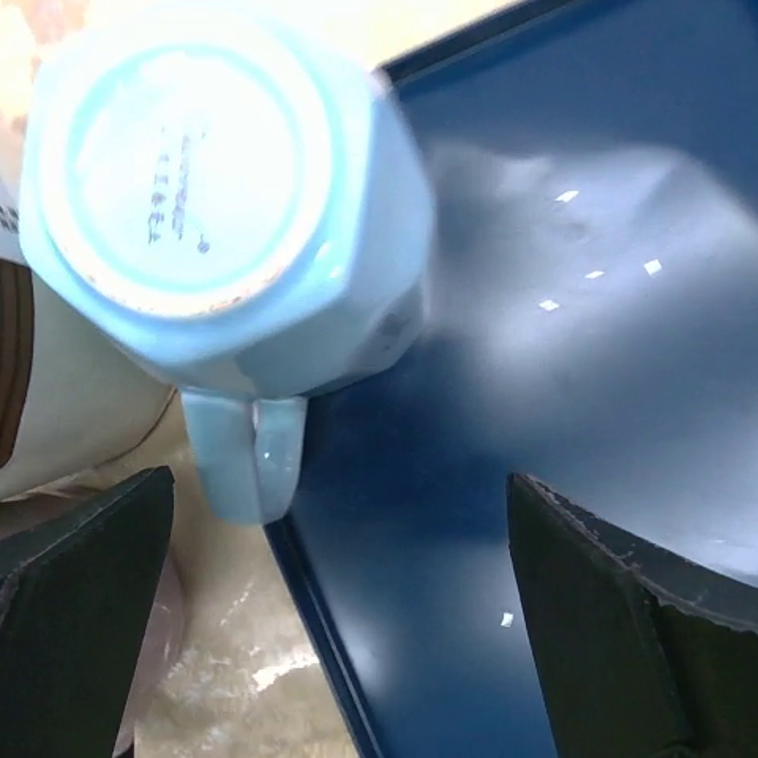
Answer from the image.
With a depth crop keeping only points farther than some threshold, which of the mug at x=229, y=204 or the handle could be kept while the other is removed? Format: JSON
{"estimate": "the handle"}
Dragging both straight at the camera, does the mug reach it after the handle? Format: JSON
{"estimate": "no"}
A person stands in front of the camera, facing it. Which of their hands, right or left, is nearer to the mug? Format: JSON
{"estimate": "right"}
